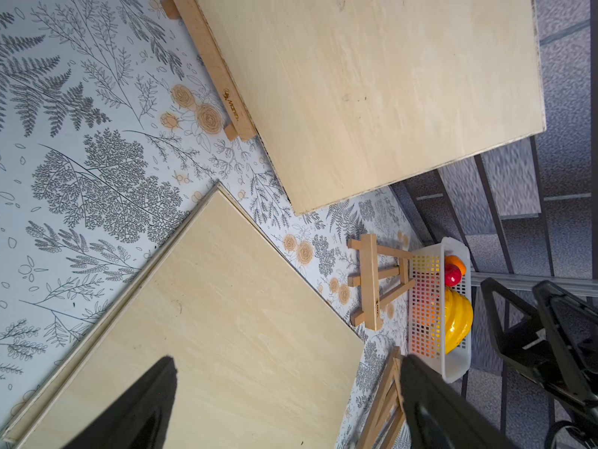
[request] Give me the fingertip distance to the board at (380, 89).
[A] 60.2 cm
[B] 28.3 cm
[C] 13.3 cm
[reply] B
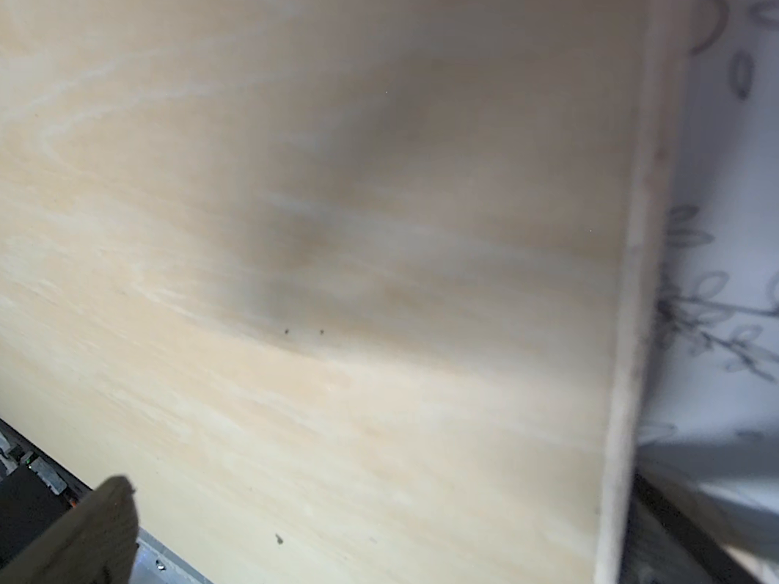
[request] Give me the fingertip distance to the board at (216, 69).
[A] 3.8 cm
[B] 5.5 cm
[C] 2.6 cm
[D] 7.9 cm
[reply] D
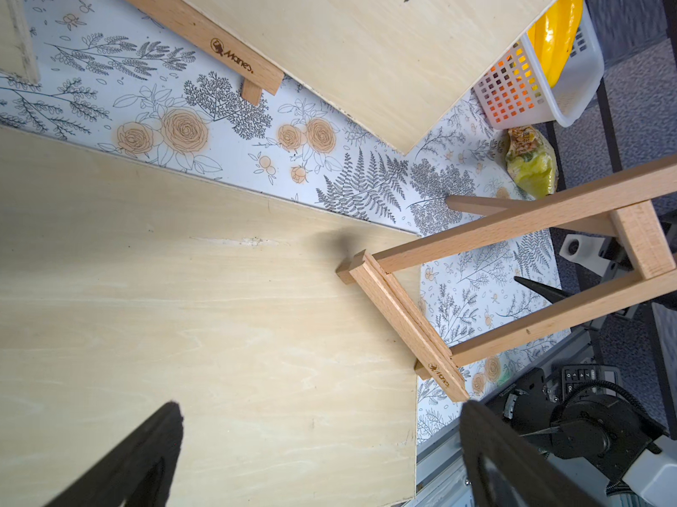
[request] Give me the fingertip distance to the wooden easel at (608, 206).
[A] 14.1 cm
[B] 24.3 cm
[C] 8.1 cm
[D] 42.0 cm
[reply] B
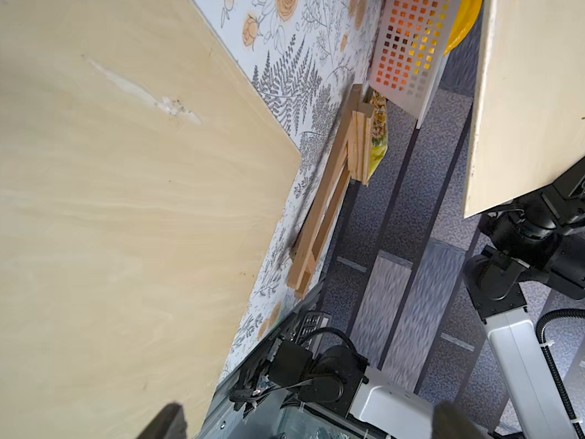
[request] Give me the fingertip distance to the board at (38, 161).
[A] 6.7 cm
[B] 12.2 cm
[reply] B
